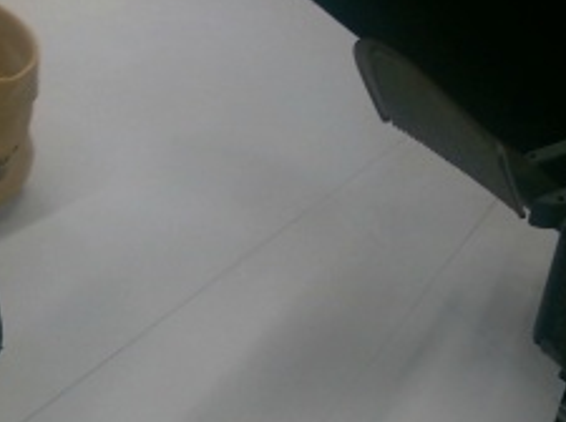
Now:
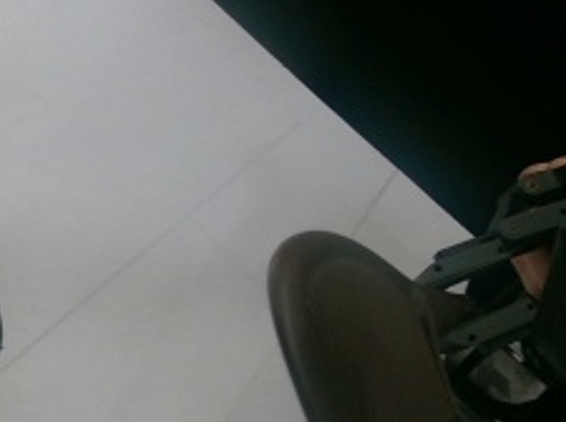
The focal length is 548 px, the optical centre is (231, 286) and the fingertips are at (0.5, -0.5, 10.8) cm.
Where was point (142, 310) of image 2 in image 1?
[292, 270]
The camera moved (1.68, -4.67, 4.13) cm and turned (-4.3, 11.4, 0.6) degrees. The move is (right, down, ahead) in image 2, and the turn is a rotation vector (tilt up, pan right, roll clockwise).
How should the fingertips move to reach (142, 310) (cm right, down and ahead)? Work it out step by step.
Match in image 1: (292, 270)
Lens distortion: small
With the camera's turn undone = (292, 270) rotated by (4.3, -11.4, -0.6) degrees = (182, 229)
Parallax in y = 229 - 310 = -81 px
Pixels from centre = 229 - 286 = -57 px
Depth = (focal length * move down - pixels from centre * move ahead) / parallax = (548 * (-4.67) - (-57) * 4.13) / (-81) = (-2559.16 - (-235.41)) / (-81) = -2323.75 / (-81) = 28.7 cm
Right of the camera = (x - centre x) * depth / focal length = (142 - 231) * 28.7 / 548 = -4.7 cm
Down from the camera = (y - centre y) * depth / focal length = (310 - 286) * 28.7 / 548 = 1.3 cm
Offset = (right, down, depth) - fingertips = (-4.7, 1.3, 28.7) - (0.5, -0.5, 10.8) = (-5.2, 1.8, 17.9) cm
Is that point where the fingertips would close? no
